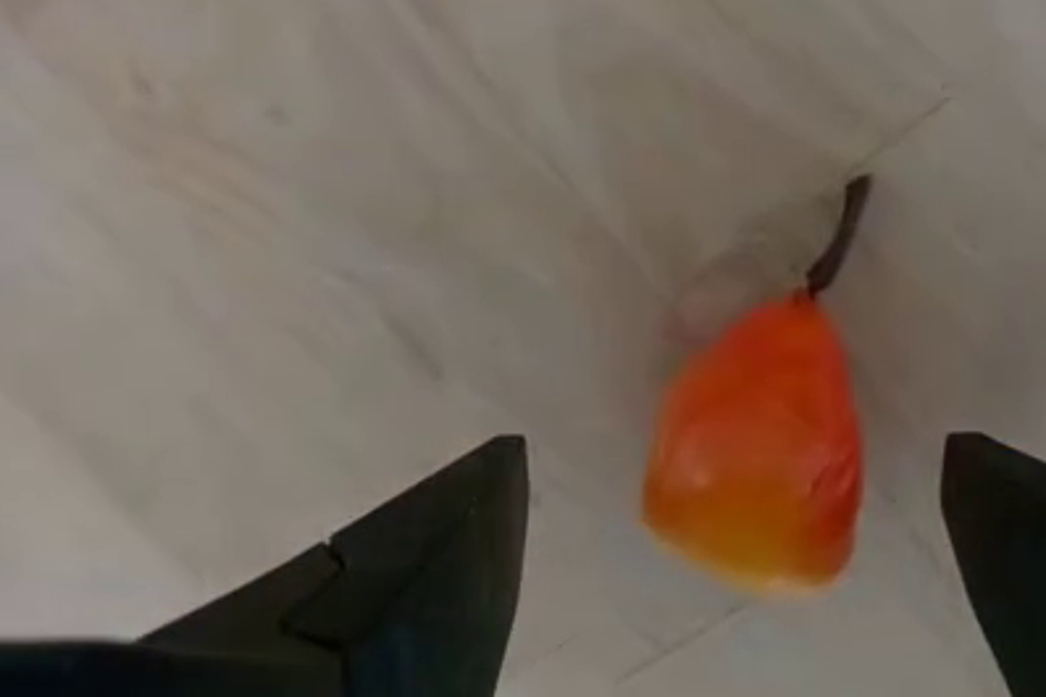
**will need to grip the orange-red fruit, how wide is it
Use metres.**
About 0.024 meters.

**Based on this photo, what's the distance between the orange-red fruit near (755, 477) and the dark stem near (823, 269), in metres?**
About 0.030 meters.

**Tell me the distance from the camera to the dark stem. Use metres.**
About 0.111 meters.

